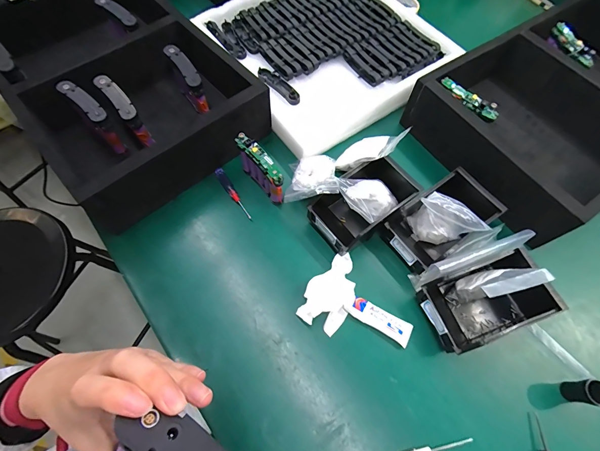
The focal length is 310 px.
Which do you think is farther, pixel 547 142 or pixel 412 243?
pixel 547 142

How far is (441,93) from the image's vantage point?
583mm

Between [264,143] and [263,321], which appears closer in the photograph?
[263,321]

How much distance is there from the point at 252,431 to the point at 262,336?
124 mm

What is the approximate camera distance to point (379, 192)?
547mm

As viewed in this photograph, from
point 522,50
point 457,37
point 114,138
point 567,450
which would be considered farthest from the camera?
point 457,37

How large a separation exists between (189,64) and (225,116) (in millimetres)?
144

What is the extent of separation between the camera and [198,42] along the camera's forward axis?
24.37 inches

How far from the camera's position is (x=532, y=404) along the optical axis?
46.5 centimetres

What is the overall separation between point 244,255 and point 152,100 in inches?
17.17

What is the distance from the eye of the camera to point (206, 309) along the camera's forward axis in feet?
1.667

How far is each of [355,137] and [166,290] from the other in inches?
18.72

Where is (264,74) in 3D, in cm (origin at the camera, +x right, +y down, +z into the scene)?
(-8.0, -34.1, 70.9)

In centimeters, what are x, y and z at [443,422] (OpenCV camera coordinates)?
(20.5, 27.9, 44.7)

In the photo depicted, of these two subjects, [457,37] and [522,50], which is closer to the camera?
[522,50]

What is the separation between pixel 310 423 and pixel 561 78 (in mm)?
803

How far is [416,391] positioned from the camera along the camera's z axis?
1.527 feet

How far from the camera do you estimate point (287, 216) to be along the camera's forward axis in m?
0.603

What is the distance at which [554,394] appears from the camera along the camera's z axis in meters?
0.473

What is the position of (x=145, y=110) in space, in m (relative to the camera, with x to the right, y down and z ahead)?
(-0.346, -0.258, 0.704)

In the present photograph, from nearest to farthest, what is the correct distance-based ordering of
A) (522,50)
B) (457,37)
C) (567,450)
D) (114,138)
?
(567,450)
(114,138)
(522,50)
(457,37)

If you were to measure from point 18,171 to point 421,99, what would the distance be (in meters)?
2.268

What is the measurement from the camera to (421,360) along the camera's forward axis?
1.597 ft
